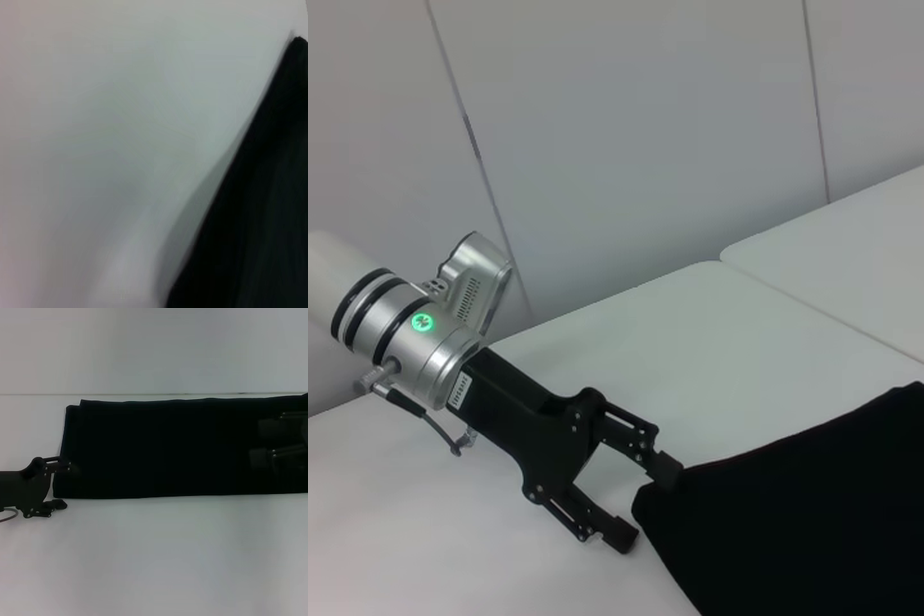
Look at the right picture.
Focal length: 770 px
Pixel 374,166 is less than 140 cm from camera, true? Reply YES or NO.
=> YES
